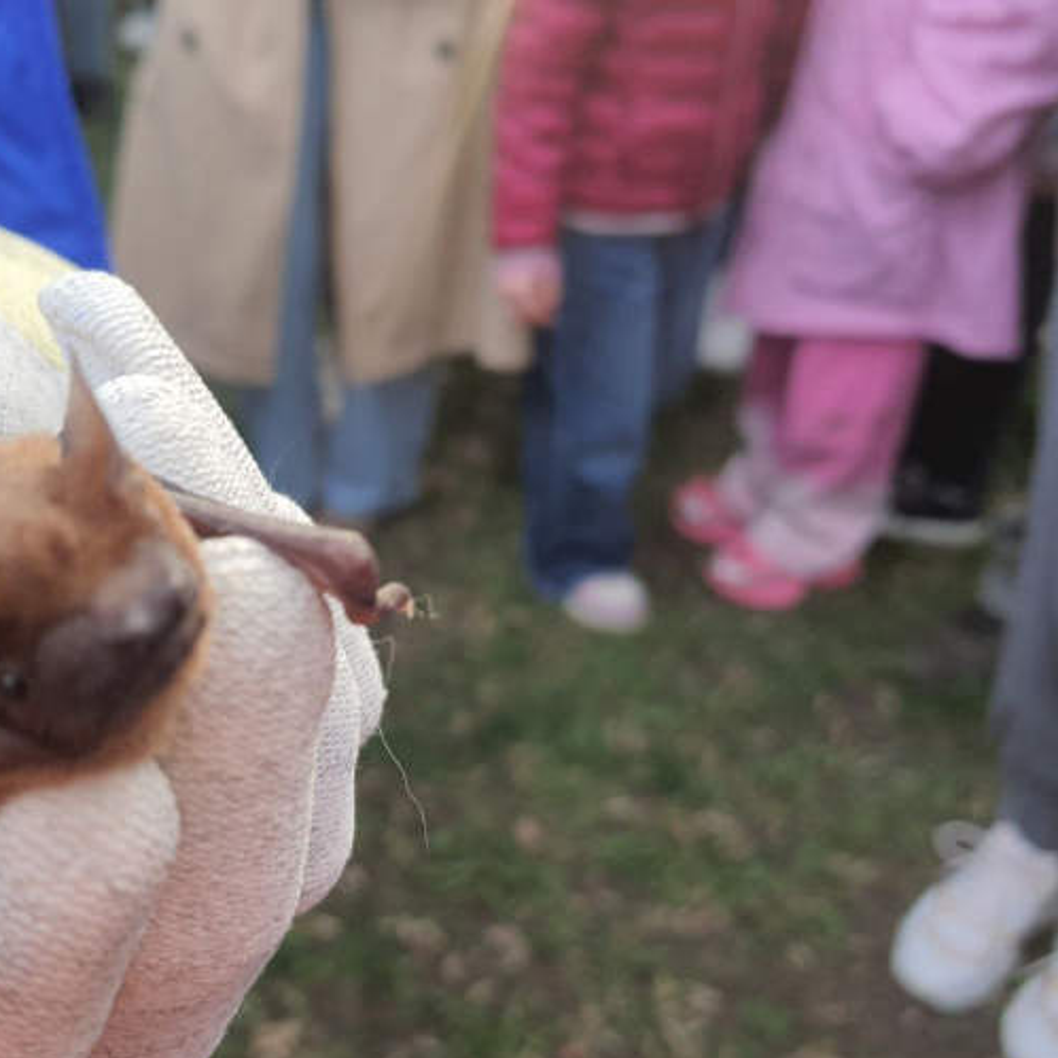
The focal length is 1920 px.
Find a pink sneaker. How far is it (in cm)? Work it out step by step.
Location: (766, 579)
Opposite edges: (702, 573), (851, 586)
Apparent size = √((851 - 702)² + (586 - 573)²) = 150 px
Physical size ≈ 17.8 cm
Distance from the camera = focal length · physical size / apparent size = 1920 · 17.8 / 150 = 227.8 cm
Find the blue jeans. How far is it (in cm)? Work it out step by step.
Location: (607, 393)
Opposite edges: (543, 596), (654, 236)
Apparent size = √((654 - 543)² + (596 - 236)²) = 377 px
Physical size ≈ 42.5 cm
Distance from the camera = focal length · physical size / apparent size = 1920 · 42.5 / 377 = 216.4 cm
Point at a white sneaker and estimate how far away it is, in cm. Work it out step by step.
Location: (980, 914)
Opposite edges: (912, 995), (1035, 847)
Apparent size = √((1035 - 912)² + (995 - 847)²) = 192 px
Physical size ≈ 17.9 cm
Distance from the camera = focal length · physical size / apparent size = 1920 · 17.9 / 192 = 179.0 cm
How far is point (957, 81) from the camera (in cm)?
187.1
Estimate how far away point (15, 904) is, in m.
1.003
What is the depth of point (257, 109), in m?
2.023
